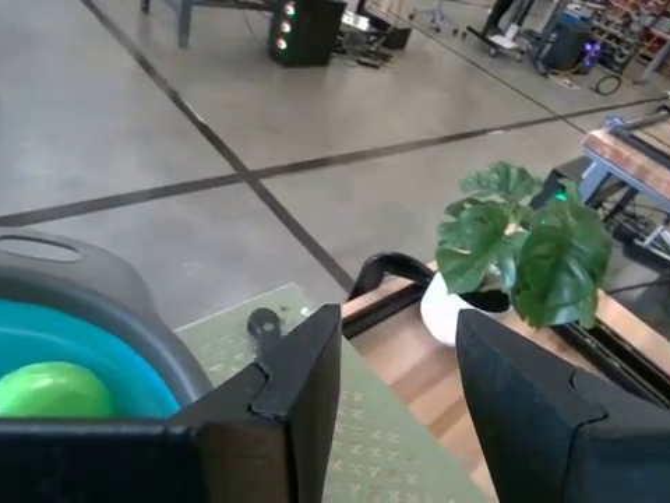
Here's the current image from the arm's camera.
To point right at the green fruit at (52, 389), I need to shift 122 millimetres to the left and 47 millimetres down.
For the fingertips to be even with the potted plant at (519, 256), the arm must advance 281 millimetres.
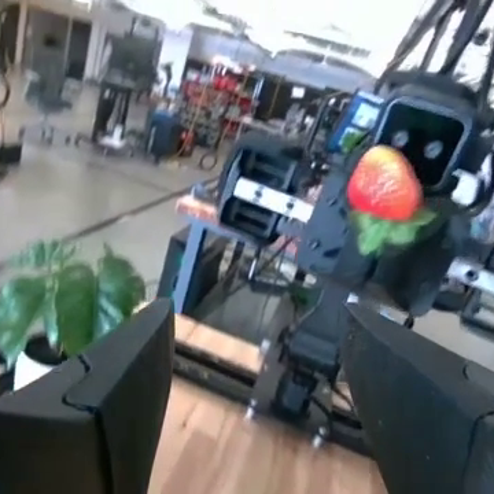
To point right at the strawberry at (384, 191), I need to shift 45 millimetres to the right and 24 millimetres up.
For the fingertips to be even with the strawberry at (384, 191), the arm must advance 47 millimetres.
